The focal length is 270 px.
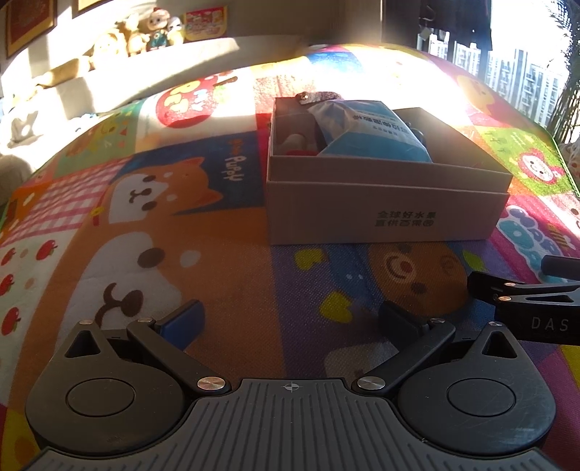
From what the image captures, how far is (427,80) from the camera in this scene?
1.333ft

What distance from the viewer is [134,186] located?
276mm

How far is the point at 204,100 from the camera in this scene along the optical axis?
37.1cm

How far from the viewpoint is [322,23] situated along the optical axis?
1.140 metres

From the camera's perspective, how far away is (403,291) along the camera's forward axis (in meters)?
0.165

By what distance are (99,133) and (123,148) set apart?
0.088 m

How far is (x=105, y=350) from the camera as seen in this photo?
0.062m

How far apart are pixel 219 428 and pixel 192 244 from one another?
171 millimetres

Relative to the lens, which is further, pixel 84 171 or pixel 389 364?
pixel 84 171

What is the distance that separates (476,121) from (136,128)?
0.616 meters

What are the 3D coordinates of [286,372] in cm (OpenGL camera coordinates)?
(-0.2, -6.8, -12.6)

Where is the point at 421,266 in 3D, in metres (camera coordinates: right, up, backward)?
(0.095, -0.020, -0.181)

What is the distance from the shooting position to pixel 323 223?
0.603 feet

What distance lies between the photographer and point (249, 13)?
110.4cm

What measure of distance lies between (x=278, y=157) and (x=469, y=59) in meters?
3.394

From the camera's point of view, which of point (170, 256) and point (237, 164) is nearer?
point (170, 256)

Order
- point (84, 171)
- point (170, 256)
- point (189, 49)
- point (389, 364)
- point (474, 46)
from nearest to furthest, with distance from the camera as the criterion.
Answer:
point (389, 364) < point (170, 256) < point (84, 171) < point (189, 49) < point (474, 46)

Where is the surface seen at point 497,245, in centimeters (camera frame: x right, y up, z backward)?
(19.0, -0.7, -19.7)

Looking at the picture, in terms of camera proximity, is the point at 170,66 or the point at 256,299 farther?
the point at 170,66

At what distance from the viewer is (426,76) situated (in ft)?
1.342

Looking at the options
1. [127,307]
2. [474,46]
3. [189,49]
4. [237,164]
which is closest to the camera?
[127,307]

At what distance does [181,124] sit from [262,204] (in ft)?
0.793

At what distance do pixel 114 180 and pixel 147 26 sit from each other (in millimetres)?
1516
